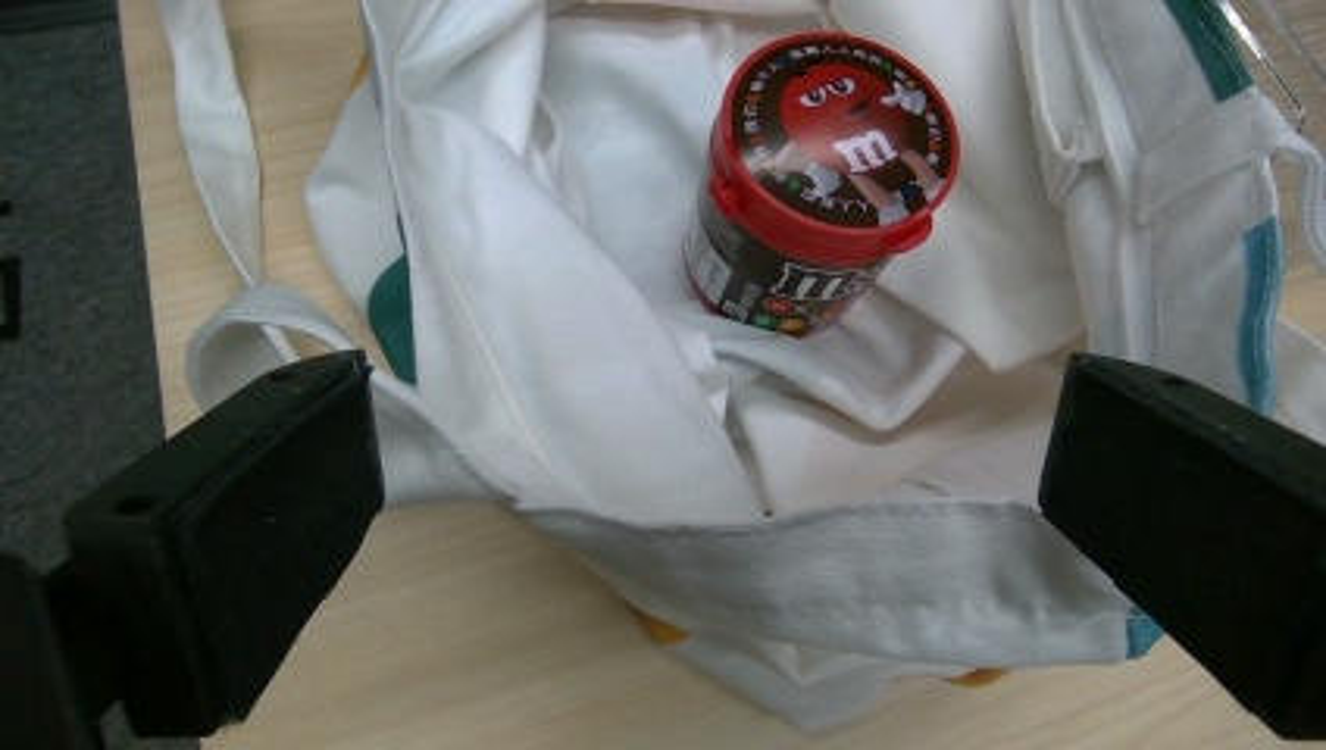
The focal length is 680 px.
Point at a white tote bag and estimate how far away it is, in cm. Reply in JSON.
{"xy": [786, 479], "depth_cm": 20.8}
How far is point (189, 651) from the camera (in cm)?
5.9
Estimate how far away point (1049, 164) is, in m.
0.206
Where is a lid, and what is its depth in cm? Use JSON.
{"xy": [836, 132], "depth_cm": 17.3}
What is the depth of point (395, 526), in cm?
21.9
